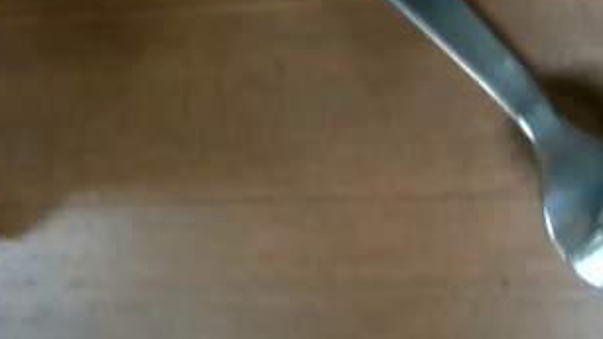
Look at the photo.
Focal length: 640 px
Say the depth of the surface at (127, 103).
0.145 m.
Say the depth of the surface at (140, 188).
0.157 m.
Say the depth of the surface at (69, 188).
0.163 m.
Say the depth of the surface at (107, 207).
0.163 m.
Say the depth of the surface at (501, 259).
0.144 m.
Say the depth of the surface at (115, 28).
0.135 m.
